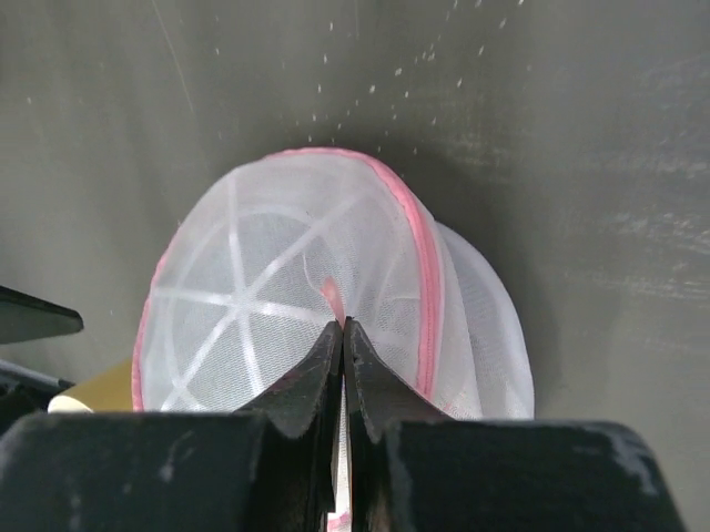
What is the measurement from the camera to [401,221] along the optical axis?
181 millimetres

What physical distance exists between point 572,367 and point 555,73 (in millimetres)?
143

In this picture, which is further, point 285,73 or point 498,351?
point 285,73

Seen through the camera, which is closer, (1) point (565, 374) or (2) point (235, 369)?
(2) point (235, 369)

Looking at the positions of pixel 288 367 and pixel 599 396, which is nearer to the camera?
pixel 288 367

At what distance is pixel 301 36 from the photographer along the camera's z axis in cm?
22.9

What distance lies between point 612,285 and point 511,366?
0.06 m

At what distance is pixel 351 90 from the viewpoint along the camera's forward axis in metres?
0.23

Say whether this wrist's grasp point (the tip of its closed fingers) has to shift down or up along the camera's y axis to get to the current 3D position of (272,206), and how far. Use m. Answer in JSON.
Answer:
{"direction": "up", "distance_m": 0.048}

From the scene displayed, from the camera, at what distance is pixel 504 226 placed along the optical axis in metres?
0.21

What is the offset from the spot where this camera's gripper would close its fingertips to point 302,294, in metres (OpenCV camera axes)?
(-0.017, -0.011, 0.020)

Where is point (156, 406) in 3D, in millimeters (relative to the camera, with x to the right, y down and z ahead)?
(-84, 58, 184)

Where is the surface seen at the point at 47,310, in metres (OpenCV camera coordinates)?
(-0.160, 0.021, 0.224)

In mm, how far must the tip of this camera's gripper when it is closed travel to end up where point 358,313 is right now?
15

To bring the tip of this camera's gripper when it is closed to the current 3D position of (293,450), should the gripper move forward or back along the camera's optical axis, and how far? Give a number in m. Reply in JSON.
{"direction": "back", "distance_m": 0.106}

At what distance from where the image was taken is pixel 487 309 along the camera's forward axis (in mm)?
215

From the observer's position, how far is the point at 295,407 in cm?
7.7

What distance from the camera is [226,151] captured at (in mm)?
275

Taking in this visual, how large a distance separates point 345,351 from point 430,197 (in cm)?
13.3

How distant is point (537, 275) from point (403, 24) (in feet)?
0.45

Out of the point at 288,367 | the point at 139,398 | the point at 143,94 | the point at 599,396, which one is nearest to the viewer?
the point at 288,367

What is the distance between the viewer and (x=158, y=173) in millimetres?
308

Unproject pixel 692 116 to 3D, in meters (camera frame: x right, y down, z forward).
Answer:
(0.133, -0.060, 0.170)

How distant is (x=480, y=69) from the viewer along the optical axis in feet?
0.65

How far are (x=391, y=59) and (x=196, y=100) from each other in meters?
0.13

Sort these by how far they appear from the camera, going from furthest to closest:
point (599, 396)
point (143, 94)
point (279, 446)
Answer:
point (143, 94)
point (599, 396)
point (279, 446)
